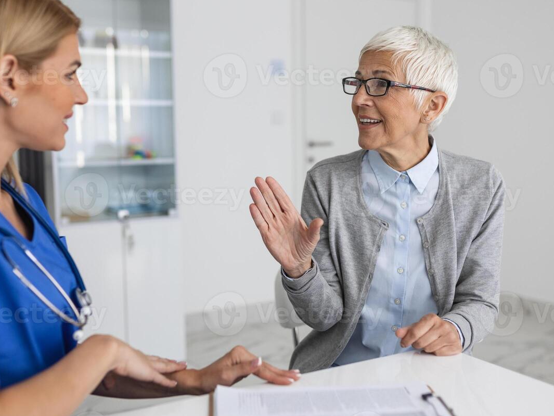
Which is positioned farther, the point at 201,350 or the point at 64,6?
the point at 201,350

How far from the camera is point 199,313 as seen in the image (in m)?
4.18

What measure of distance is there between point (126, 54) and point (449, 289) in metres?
2.55

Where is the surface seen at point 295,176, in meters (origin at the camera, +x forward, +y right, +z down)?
(4.56, 0.14, -0.23)

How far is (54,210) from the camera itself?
327 cm

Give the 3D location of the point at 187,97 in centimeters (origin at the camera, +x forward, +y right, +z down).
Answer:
(405, -58, -72)

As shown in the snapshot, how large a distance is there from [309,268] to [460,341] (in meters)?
0.39

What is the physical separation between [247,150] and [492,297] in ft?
9.33

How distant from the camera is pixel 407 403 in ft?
3.54

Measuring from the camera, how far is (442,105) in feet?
5.93

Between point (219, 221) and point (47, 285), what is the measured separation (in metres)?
3.15

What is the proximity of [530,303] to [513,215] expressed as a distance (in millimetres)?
625

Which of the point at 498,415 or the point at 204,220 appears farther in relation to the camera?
the point at 204,220

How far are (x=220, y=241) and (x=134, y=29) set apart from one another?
1.50 metres

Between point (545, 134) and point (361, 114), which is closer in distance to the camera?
point (361, 114)

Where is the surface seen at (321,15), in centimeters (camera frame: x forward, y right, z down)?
(458, 32, -140)

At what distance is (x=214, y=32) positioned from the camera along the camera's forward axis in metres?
4.10

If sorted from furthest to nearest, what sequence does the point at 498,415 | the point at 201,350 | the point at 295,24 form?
1. the point at 295,24
2. the point at 201,350
3. the point at 498,415

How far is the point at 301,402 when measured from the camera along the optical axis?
1084 millimetres

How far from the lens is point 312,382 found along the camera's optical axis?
1.19 m

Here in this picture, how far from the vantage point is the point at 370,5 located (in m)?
4.84

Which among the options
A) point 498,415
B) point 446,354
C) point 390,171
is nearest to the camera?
point 498,415

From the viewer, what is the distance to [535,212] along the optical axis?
4320 mm
